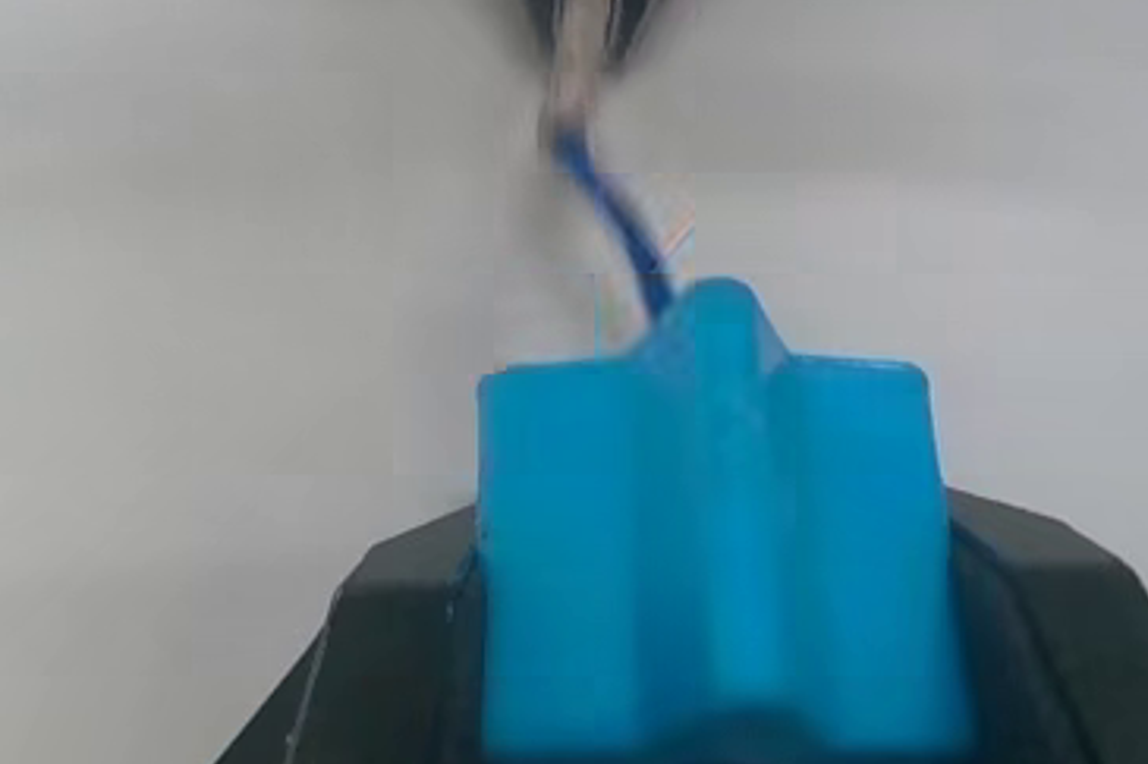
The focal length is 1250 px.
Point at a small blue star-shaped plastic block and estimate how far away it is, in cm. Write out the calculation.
Position in the image: (715, 526)
Opposite edges: (483, 563), (948, 549)
Span in the image = √((948 − 483)² + (563 − 549)²) = 465 px
True span ≈ 3.0 cm
Distance = focal length × true span ÷ span in the image = 1250 × 3.0 ÷ 465 = 8.1 cm
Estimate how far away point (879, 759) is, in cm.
7.4
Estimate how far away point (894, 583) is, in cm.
7.9
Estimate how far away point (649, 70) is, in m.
0.134
